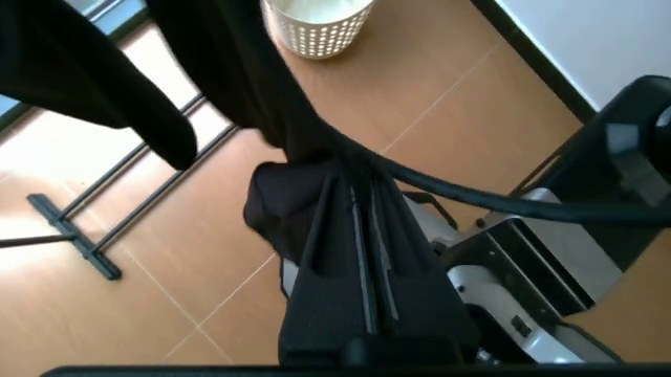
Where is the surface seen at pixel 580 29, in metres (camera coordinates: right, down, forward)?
(0.881, -0.568, 1.200)

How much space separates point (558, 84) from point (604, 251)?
4.248ft

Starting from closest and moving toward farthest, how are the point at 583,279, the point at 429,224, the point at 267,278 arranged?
the point at 583,279
the point at 429,224
the point at 267,278

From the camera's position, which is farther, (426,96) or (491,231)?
(426,96)

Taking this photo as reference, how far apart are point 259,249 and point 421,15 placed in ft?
3.83

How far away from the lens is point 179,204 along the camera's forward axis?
49.95 inches

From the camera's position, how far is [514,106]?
1434 millimetres

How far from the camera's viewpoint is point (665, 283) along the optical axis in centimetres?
145.6

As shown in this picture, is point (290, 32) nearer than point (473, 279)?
No

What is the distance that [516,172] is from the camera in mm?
1415

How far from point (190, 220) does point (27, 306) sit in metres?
0.63

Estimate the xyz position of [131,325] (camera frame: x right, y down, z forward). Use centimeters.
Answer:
(-73.1, 49.5, 122.1)

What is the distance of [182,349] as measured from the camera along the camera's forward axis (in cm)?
123.4

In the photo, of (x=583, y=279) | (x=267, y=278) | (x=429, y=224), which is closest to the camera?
(x=583, y=279)

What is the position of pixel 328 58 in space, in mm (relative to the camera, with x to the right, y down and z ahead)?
(-18, -526, 1364)

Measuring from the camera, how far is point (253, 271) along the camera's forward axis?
4.216 feet

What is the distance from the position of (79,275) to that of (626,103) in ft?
5.12

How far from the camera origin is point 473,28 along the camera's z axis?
143.8 cm

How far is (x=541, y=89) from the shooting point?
1.45m

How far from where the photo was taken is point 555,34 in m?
1.28

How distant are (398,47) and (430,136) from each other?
391mm

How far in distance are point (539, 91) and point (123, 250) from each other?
70.45 inches

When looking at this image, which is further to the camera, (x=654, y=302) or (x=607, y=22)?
(x=654, y=302)
